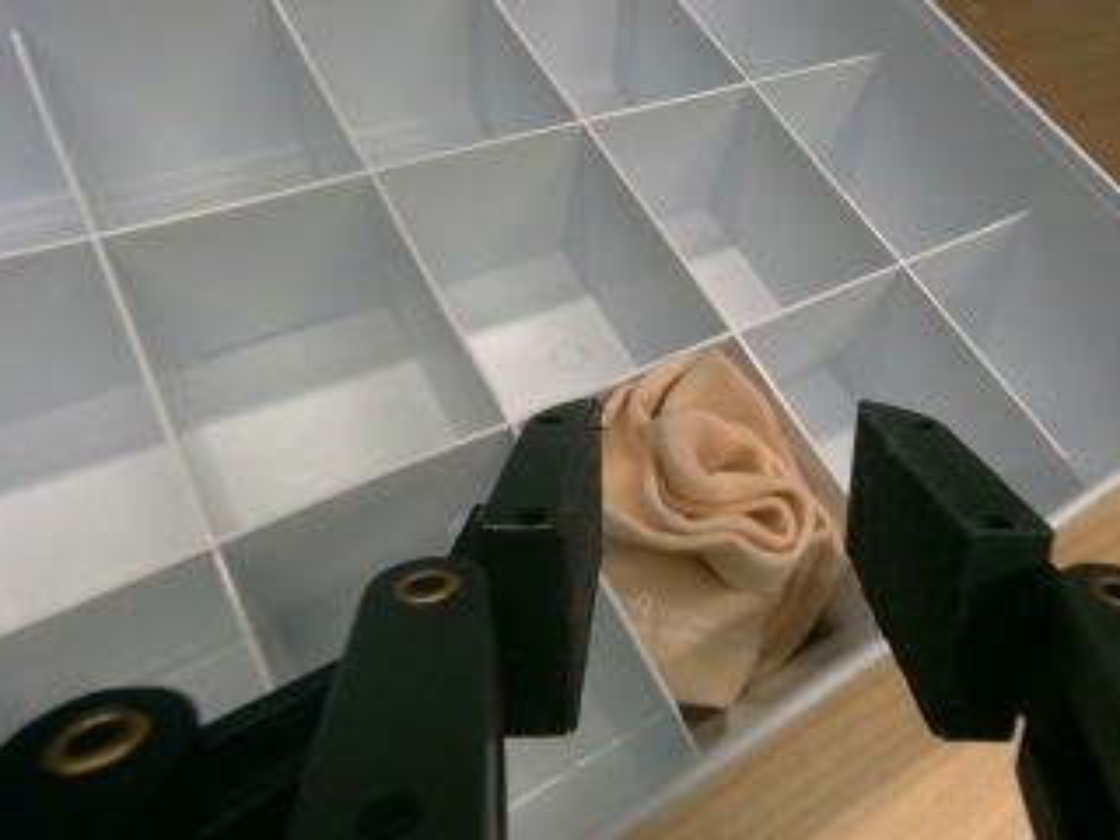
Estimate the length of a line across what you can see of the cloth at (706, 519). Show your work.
Physical span ≈ 7.7 cm
Opposite edges: (627, 386), (789, 656)
Span in pixels = √((789 − 627)² + (656 − 386)²) = 315 px
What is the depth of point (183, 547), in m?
0.188
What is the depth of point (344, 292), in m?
0.221
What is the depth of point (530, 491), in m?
0.080
